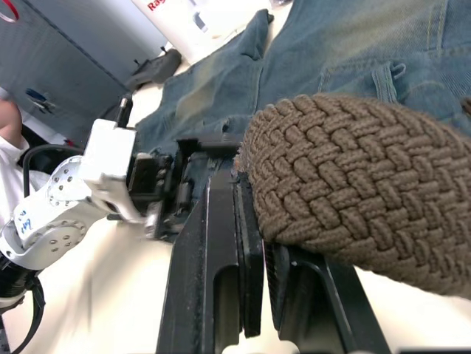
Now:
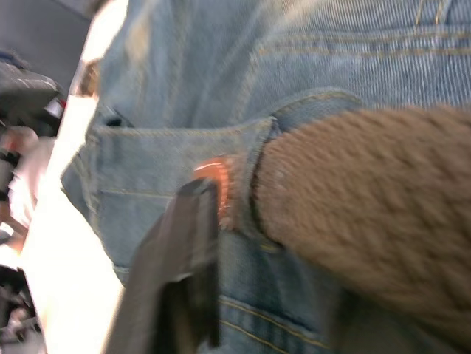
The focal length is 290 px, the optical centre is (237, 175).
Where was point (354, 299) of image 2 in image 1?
on the gripper
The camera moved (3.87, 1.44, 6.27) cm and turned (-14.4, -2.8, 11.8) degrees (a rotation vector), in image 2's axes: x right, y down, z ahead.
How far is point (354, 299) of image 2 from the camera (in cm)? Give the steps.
Same point in image 1: it moves with the camera, so can't triangulate
Estimated depth ≈ 6.3 cm
